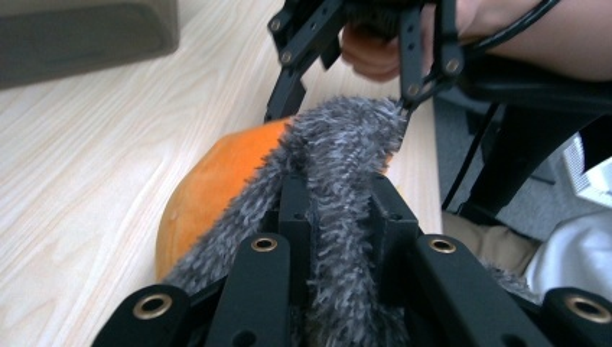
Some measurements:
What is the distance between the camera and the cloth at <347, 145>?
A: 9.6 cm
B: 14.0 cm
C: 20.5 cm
A
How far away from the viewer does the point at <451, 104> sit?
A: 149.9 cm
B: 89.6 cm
A
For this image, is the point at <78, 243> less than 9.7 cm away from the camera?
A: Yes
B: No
B
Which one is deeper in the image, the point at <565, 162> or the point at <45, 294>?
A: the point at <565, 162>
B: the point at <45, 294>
A
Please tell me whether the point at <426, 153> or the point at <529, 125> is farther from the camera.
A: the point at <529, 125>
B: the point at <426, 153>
A
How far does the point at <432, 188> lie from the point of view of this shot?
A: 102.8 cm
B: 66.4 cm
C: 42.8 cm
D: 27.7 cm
D
